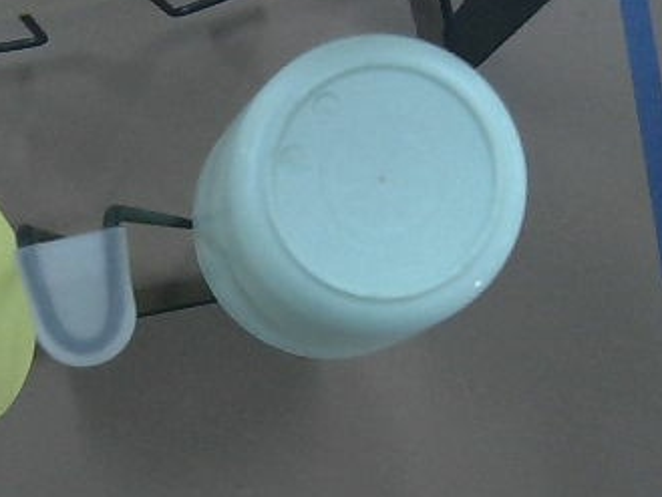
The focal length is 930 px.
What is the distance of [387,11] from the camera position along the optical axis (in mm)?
330

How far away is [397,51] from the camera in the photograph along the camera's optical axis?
0.562ft

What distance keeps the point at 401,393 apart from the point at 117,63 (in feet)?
0.504

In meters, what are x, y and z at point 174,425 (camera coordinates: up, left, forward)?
(-0.063, 0.056, 0.329)

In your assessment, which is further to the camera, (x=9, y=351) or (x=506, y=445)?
(x=506, y=445)

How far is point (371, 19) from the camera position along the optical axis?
0.330m

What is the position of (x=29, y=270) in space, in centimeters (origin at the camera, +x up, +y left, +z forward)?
(-0.4, 5.6, 17.1)

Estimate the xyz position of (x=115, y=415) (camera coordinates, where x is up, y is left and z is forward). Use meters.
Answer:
(-0.059, 0.076, 0.328)

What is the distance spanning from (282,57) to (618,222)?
132mm

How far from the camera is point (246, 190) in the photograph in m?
0.169

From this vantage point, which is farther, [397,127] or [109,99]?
[109,99]

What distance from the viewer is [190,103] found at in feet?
1.072

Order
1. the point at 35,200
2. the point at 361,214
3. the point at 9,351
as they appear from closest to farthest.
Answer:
1. the point at 361,214
2. the point at 9,351
3. the point at 35,200

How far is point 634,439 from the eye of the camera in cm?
33.6

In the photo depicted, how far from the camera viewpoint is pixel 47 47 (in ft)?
1.064

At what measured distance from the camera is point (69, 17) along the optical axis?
325 millimetres

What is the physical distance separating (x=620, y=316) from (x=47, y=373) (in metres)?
0.204

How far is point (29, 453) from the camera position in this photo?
0.327 m

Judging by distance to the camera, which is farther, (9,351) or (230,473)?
(230,473)

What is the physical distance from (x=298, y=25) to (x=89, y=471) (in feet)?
0.573

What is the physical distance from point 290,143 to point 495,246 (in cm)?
4.2

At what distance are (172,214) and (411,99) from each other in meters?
0.171

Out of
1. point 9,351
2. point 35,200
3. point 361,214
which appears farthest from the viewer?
point 35,200
